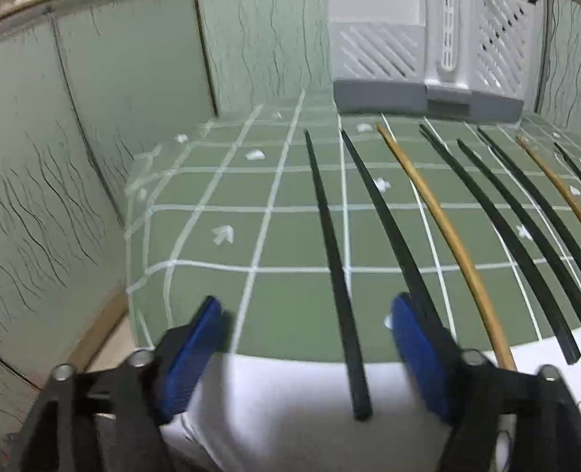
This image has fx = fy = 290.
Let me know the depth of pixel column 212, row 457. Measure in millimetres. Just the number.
88

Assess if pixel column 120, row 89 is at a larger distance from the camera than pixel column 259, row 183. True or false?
true

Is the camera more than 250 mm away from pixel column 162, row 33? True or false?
true

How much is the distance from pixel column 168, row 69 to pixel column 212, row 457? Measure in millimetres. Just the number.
803

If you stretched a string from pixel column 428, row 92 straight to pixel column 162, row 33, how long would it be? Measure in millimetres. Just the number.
671

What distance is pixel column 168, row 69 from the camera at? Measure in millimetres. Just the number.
625

